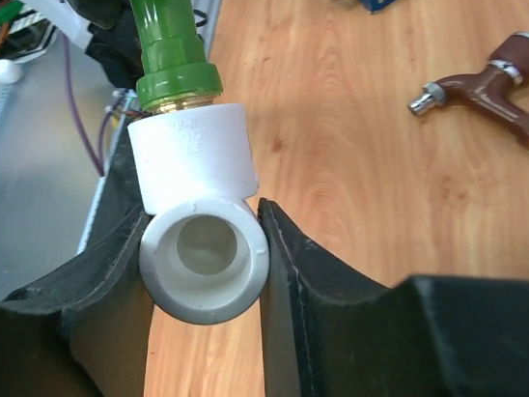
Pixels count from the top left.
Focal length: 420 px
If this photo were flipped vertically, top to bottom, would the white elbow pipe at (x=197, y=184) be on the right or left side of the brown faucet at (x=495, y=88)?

Left

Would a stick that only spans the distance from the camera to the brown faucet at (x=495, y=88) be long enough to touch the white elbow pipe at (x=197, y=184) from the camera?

Yes

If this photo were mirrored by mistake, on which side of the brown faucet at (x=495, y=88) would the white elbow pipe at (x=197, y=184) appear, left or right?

Right

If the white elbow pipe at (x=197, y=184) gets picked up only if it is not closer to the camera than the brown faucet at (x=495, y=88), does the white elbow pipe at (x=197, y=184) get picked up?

No

